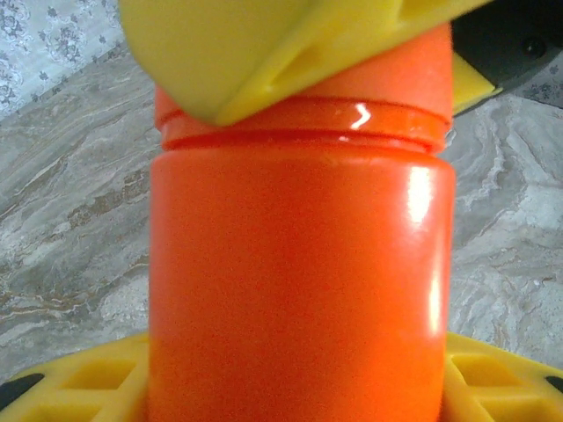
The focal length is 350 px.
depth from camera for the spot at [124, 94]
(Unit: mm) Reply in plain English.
The spot at [124, 94] sits 498 mm from the camera.
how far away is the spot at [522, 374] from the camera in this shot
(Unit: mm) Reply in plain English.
Relative to the camera, the spot at [522, 374] sits at a depth of 63 mm.
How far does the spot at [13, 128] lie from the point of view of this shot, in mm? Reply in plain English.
The distance between the lens and the spot at [13, 128] is 451 mm.
